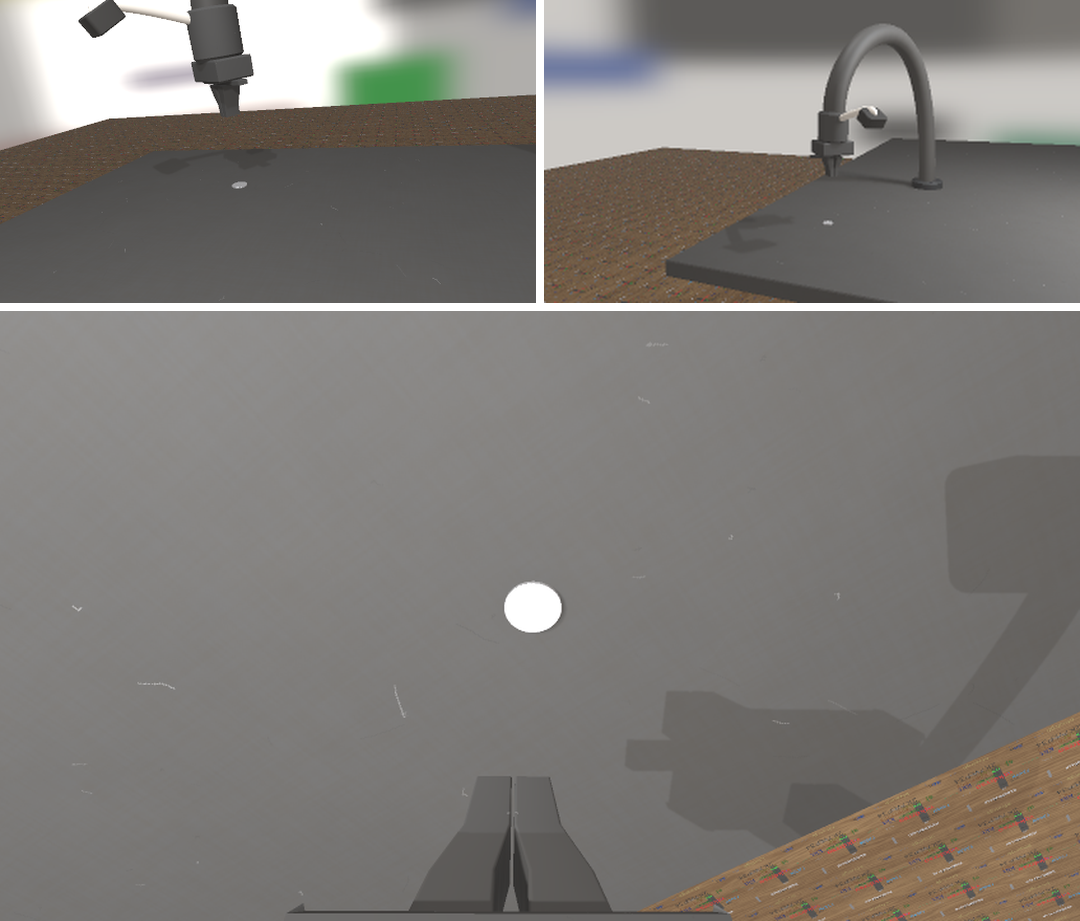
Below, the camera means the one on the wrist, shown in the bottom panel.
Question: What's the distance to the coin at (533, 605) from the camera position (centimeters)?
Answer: 25.7 cm

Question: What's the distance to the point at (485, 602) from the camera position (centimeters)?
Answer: 25.8 cm

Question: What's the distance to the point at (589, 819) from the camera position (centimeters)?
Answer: 32.3 cm

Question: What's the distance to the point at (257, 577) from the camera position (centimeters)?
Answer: 25.0 cm

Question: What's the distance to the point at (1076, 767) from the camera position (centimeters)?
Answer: 123.2 cm

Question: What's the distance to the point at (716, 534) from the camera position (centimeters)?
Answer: 24.6 cm

